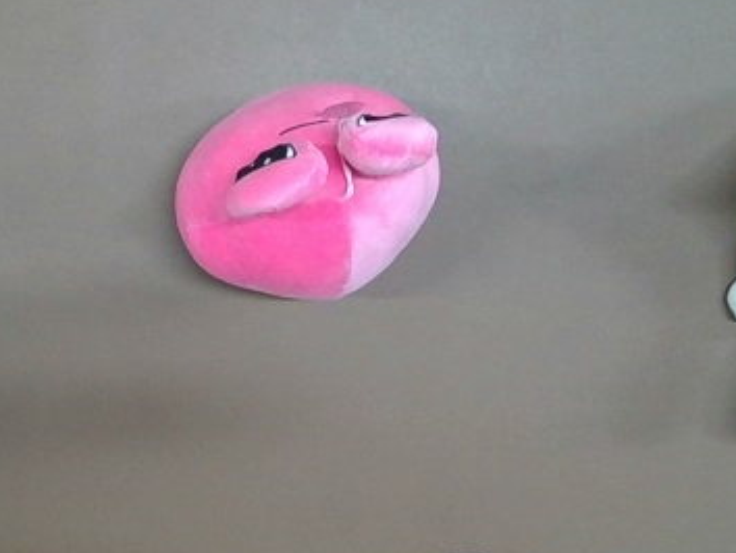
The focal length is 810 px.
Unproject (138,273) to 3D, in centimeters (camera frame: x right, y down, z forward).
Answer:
(-18.6, -0.3, 63.5)

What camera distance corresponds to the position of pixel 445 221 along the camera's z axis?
0.665 metres

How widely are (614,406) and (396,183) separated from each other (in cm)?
31.8

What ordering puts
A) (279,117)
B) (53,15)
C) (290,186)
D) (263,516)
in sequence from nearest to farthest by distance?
(290,186) → (279,117) → (53,15) → (263,516)

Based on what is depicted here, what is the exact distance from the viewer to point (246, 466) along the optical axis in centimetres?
67.3

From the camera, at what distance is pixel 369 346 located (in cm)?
67.2

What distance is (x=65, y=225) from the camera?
621mm

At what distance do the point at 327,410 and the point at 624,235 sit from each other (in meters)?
0.283

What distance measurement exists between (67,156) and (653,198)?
0.474 metres

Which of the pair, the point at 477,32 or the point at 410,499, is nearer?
the point at 477,32

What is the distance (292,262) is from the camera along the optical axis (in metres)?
0.534

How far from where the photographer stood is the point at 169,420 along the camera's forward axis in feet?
2.157

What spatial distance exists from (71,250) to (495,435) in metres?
0.385

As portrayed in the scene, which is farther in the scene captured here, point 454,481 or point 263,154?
point 454,481

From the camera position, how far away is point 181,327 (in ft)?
2.122

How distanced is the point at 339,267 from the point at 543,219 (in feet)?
0.708

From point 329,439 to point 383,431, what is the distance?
0.151 feet

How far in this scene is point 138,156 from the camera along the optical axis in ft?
2.038

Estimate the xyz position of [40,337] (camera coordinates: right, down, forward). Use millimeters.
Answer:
(-268, 50, 631)

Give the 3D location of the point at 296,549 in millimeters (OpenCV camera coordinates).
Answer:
(-62, 236, 690)

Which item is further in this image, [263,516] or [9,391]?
[263,516]

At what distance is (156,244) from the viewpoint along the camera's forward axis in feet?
2.080

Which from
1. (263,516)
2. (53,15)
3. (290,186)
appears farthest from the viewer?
(263,516)
